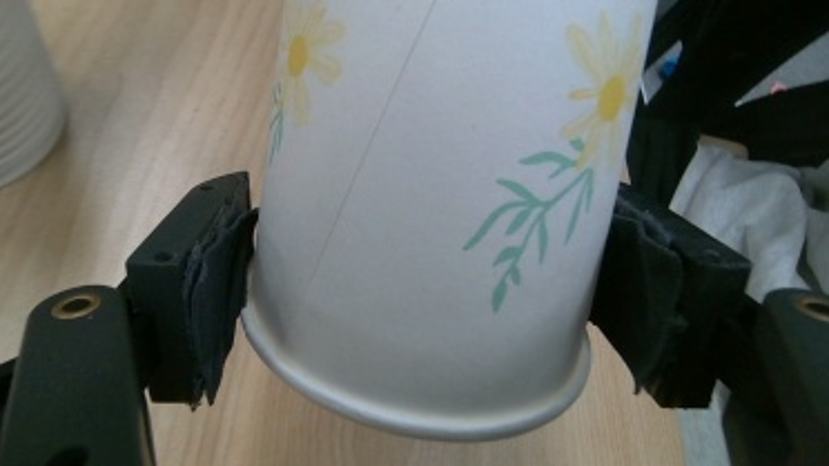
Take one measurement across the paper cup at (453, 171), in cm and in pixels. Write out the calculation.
Actual size ≈ 5.5 cm
Opposite edges: (270, 147), (613, 193)
Size in pixels = √((613 - 270)² + (193 - 147)²) = 346 px
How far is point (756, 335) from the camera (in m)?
0.066
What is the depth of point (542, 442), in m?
0.179
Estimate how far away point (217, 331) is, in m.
0.081
